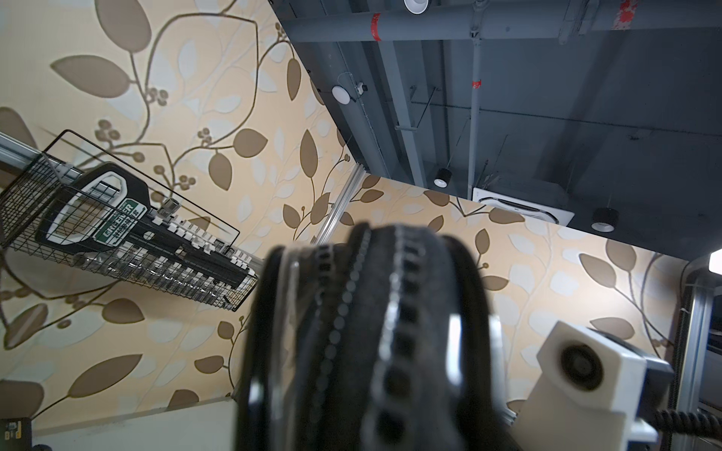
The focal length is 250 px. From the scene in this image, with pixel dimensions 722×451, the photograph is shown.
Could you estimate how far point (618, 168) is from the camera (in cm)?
256.3

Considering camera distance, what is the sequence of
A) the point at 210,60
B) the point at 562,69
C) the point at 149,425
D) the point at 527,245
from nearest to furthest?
the point at 210,60 → the point at 149,425 → the point at 527,245 → the point at 562,69

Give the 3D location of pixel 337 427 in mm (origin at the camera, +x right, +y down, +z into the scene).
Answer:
(-6, 47, 62)

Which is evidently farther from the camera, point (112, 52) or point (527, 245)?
point (527, 245)

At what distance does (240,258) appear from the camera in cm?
54.4

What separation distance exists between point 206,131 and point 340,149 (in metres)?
0.513

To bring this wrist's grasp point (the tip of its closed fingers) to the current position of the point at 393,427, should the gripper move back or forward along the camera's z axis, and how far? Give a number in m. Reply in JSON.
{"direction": "back", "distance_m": 0.036}

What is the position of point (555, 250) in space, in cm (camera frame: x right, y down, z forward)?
(57.9, 7.1, 74.3)

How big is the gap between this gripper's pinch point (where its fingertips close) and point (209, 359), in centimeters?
87.1

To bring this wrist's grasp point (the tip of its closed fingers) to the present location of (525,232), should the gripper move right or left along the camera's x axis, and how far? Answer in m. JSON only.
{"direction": "right", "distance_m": 0.520}

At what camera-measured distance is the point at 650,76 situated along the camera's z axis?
1.938 meters

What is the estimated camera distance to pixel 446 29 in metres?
1.654

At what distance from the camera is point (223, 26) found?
0.544 m

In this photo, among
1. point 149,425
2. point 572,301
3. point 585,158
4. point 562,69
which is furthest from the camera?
point 585,158

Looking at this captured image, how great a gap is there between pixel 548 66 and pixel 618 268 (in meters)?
2.325

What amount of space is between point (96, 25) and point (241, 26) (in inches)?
10.37

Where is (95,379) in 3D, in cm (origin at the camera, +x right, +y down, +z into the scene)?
(-55.8, 30.6, 53.0)

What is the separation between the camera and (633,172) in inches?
99.10

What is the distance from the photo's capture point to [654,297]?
0.630m

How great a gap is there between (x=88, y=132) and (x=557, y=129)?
3.437m

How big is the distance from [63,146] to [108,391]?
19.50 inches

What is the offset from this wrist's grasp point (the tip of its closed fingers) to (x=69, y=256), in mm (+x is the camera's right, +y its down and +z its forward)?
(-397, -10, 247)

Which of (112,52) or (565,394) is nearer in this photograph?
(565,394)

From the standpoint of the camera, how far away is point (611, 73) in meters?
2.040

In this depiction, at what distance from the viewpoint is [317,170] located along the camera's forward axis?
3.015 feet

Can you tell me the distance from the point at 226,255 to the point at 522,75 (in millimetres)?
2964
